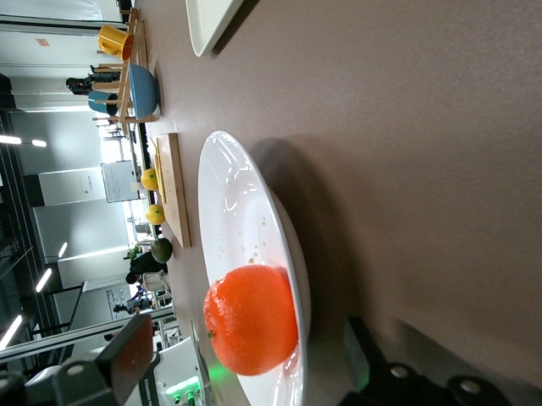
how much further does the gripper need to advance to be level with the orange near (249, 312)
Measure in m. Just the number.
0.038
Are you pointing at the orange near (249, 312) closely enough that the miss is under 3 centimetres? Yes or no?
yes
